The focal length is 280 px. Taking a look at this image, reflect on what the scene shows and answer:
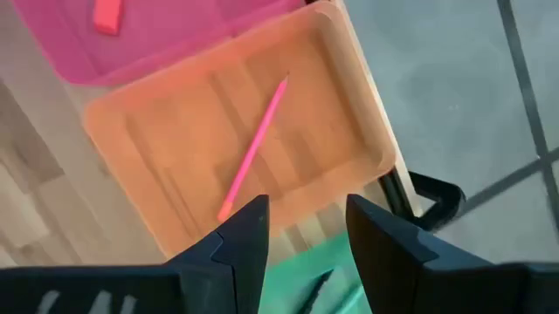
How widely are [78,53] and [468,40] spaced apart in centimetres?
162.5

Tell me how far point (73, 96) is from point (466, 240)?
1.790m

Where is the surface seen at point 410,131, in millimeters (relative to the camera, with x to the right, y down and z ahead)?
(600, -128, 1351)

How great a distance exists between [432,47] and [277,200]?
1340mm

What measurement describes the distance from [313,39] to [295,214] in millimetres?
209

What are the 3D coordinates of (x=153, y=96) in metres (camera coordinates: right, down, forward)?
(-0.143, -0.067, 0.306)

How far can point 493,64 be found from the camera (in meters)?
1.419

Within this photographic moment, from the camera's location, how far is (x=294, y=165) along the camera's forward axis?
35.1cm

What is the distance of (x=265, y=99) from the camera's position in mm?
334

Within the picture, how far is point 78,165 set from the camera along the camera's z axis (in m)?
0.298

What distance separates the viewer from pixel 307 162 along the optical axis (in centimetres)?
35.4

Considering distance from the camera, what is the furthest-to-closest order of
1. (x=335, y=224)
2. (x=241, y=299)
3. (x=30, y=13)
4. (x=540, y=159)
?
1. (x=540, y=159)
2. (x=335, y=224)
3. (x=30, y=13)
4. (x=241, y=299)

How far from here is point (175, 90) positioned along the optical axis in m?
0.311

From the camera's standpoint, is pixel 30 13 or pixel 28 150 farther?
pixel 28 150

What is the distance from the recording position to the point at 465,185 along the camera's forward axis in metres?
1.469

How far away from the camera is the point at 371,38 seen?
125.4cm

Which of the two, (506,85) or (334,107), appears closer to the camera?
(334,107)

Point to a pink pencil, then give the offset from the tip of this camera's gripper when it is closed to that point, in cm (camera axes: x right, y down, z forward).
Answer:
(253, 150), offset (-4.7, -2.7, 22.4)
